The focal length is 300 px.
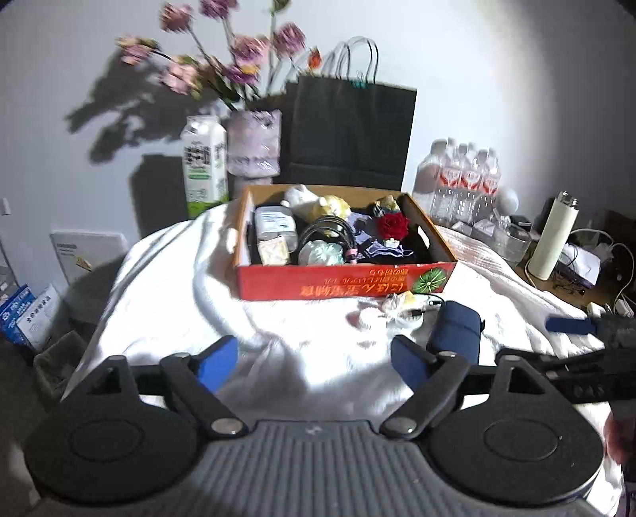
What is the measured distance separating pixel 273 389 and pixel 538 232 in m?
0.91

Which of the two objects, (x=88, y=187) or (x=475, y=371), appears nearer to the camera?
(x=475, y=371)

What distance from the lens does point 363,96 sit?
52.4cm

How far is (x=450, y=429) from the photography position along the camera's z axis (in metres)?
0.05

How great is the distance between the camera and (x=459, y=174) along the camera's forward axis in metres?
0.66

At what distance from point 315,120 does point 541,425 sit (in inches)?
23.86

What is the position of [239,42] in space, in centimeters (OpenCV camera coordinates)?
(-12.7, -37.1, 37.9)

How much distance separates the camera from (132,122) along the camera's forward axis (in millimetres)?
631

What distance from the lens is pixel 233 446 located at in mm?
52

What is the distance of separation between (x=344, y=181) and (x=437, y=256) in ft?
0.88

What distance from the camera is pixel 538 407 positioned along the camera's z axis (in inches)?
2.13

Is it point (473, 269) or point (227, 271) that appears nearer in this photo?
point (227, 271)

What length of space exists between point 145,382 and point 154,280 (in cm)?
34.5

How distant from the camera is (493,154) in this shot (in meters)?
0.63

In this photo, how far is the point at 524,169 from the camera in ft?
2.17

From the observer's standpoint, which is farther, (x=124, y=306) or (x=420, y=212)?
(x=420, y=212)

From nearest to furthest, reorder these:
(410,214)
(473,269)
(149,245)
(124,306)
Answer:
(124,306) → (149,245) → (473,269) → (410,214)

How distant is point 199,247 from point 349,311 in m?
0.25

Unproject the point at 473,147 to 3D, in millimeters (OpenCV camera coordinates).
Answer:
(404, -303, 642)

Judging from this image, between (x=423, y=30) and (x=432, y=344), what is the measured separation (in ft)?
2.19

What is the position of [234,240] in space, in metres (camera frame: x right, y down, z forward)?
(-0.127, -0.041, 0.451)

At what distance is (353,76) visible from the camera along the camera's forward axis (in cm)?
57.5

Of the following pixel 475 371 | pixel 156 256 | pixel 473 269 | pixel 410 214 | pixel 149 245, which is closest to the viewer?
pixel 475 371
